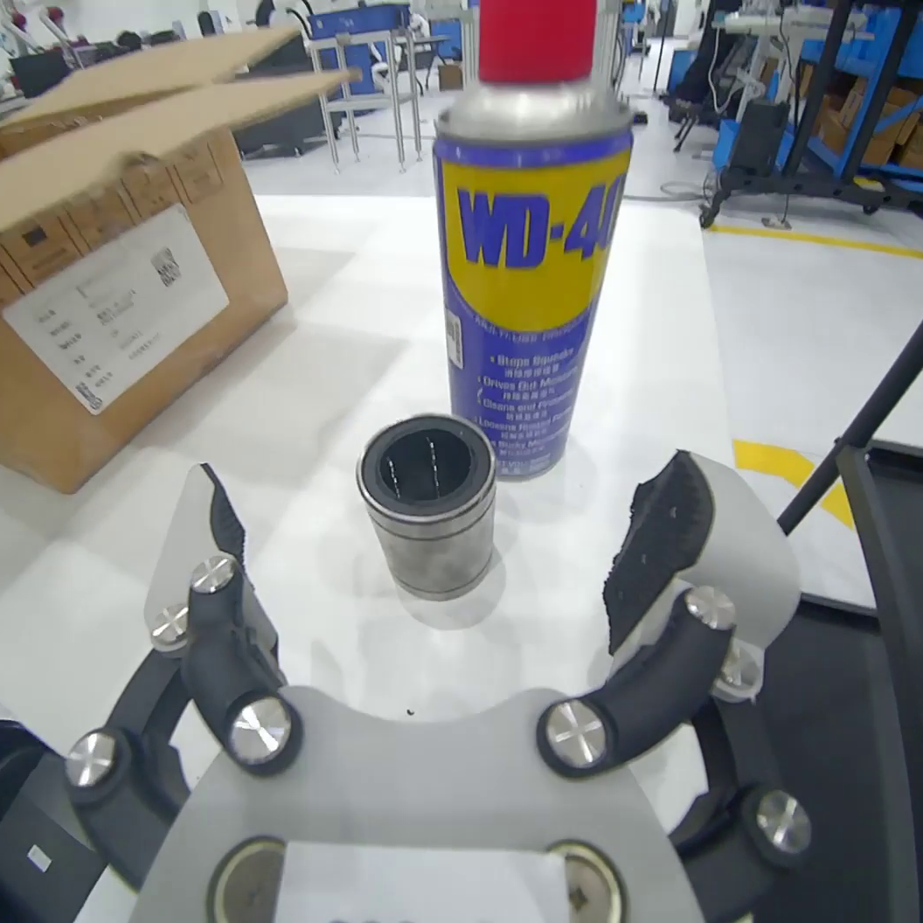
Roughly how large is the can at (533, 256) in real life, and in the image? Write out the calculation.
True size ~ 16.3 cm
Opposite edges: (532, 86), (536, 474)
Size in pixels = sqrt((536 - 532)**2 + (474 - 86)**2) = 388 px
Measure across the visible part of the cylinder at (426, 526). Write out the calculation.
True size ~ 8.0 cm
Opposite edges: (426, 415), (426, 597)
Size in pixels = 597 - 415 = 182 px
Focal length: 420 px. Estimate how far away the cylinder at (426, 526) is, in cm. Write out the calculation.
Distance from the camera = focal length * true size / size in pixels = 420 * 8.0 / 182 = 18.5 cm
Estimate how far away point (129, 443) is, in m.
0.280
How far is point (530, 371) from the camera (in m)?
0.172
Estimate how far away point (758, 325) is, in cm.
133.5
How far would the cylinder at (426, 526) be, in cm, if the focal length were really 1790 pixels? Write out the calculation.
Distance from the camera = focal length * true size / size in pixels = 1790 * 8.0 / 182 = 78.7 cm
